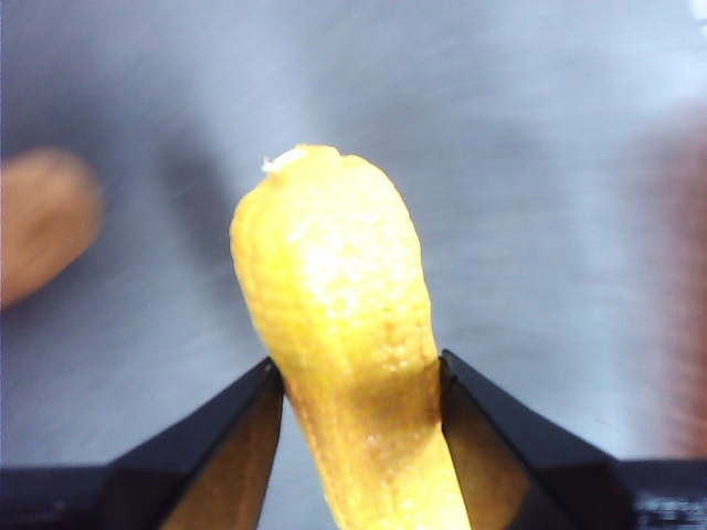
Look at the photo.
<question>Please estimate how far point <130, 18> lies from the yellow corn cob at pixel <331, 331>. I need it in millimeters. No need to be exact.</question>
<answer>289 millimetres</answer>
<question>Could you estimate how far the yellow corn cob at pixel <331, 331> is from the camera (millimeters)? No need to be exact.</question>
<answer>150 millimetres</answer>
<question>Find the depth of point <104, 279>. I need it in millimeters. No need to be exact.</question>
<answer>287 millimetres</answer>
